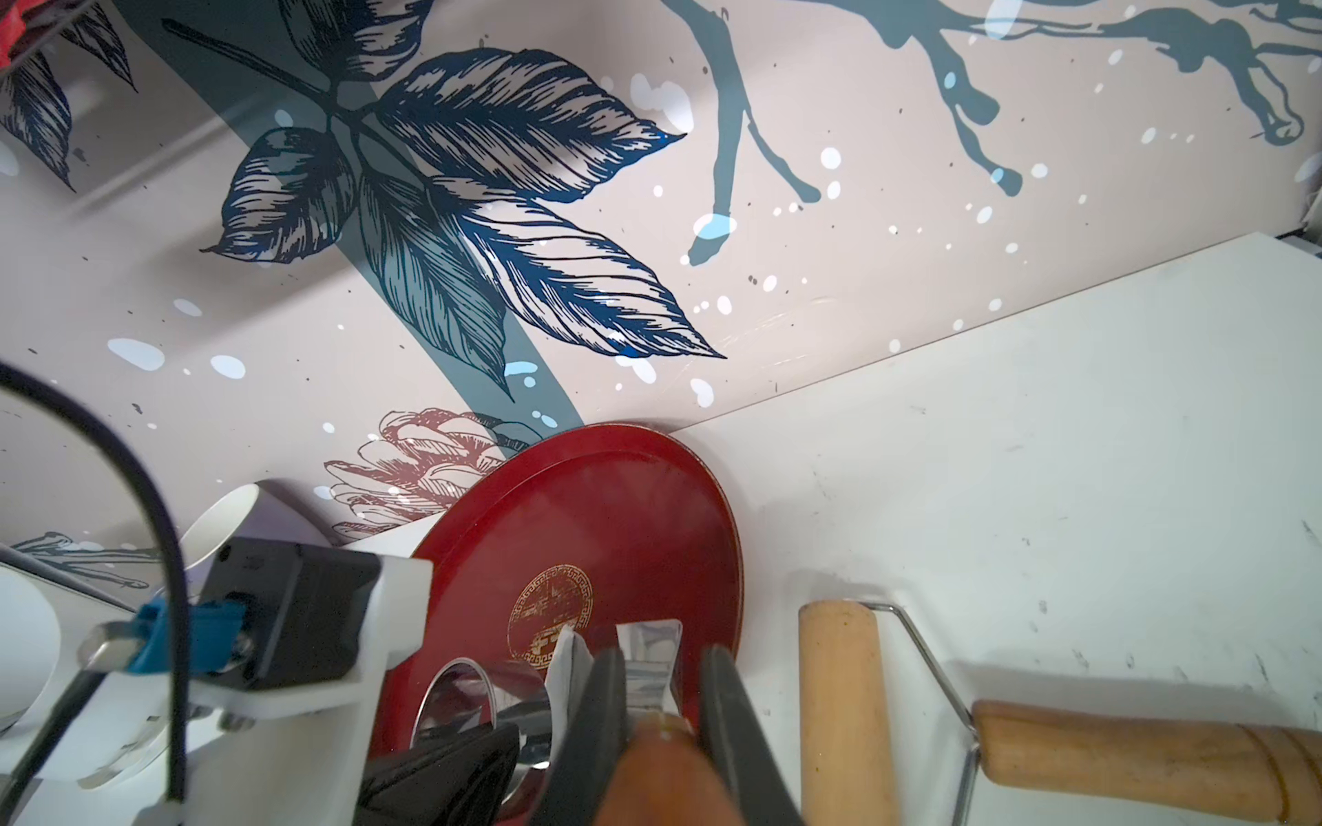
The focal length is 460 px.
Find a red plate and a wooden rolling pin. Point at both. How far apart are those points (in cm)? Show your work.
Red plate: pixel (594, 537), depth ≈ 37.0 cm
Wooden rolling pin: pixel (847, 764), depth ≈ 19.4 cm
Gap in the image plane ≈ 13.8 cm
Depth gap = 37.0 − 19.4 = 17.6 cm
Straight-line distance = √(gap in the image plane² + depth gap²) = √(13.8² + 17.6²) = 22.4 cm
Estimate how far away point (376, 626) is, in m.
0.128
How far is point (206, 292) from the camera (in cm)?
34.0
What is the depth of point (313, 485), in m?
0.460
